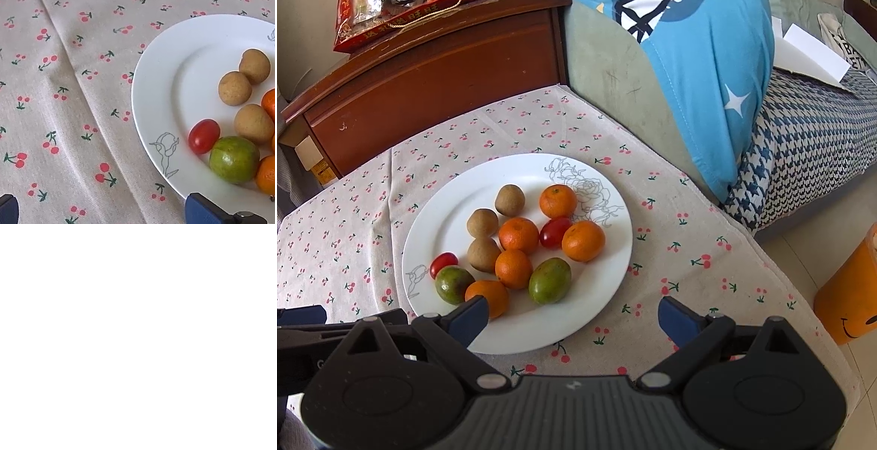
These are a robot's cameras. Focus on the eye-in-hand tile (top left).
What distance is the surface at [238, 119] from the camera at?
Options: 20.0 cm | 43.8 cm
20.0 cm
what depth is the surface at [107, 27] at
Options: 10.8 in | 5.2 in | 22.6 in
10.8 in
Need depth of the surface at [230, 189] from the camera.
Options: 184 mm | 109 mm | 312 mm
184 mm
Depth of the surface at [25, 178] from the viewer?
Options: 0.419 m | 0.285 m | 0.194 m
0.194 m
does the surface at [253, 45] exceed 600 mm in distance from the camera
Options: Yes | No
No
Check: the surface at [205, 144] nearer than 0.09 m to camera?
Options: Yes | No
No
